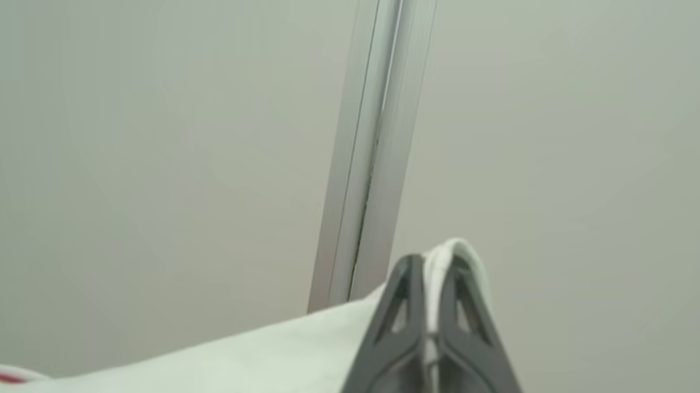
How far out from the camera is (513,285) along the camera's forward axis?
16.75 inches

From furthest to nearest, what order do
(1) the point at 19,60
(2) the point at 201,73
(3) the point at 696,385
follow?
(1) the point at 19,60 > (2) the point at 201,73 > (3) the point at 696,385

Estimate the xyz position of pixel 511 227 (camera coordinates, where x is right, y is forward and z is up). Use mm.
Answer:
(147, 430, -27)

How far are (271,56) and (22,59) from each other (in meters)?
0.27

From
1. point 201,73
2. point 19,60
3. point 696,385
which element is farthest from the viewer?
point 19,60

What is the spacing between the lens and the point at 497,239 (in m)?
0.43

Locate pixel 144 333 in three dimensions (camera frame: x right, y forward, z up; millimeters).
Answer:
(-203, 516, -138)

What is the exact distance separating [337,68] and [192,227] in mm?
210

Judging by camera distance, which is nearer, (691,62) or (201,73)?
(691,62)

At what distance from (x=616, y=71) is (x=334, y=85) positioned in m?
0.26

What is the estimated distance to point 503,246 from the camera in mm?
431

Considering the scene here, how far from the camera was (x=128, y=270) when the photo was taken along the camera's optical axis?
0.52 m

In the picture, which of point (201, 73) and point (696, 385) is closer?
point (696, 385)

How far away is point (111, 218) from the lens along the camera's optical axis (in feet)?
1.75

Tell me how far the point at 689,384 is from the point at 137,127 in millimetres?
579

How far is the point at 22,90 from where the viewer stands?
565mm

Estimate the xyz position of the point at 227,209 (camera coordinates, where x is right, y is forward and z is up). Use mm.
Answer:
(-117, 503, -14)

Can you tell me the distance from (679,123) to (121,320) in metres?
0.56

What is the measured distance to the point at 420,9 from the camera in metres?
0.47

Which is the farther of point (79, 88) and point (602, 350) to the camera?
point (79, 88)

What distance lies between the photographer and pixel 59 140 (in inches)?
21.73

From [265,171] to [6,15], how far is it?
324 mm

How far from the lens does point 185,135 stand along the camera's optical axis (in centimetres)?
51.9
